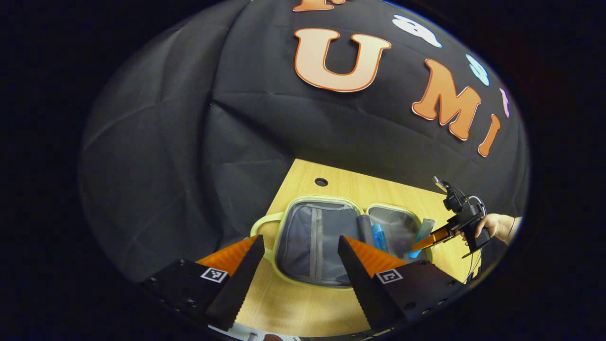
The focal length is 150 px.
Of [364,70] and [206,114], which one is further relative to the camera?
[206,114]

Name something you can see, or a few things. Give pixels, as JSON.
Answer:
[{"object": "light wooden table", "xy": [303, 303]}]

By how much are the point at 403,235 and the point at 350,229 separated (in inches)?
9.33

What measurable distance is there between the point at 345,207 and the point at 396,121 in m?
0.414

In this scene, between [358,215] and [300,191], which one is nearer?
[358,215]

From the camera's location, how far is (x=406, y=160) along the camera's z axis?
0.581 metres

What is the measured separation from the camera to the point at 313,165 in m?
0.768

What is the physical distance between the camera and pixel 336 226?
1.325 feet

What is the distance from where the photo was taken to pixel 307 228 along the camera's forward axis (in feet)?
1.267

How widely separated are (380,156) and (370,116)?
0.219 metres

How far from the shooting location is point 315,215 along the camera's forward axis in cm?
43.2

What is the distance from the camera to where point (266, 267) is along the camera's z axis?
0.954 ft

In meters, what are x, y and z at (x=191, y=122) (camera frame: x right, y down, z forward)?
(-0.428, -0.226, 0.438)

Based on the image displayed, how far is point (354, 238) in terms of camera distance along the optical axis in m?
0.362

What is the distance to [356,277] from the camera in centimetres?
8.2

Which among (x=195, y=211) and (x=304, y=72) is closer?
(x=304, y=72)

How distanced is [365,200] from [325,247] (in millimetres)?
330

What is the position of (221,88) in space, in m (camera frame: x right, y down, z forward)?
(-0.340, -0.408, 0.477)
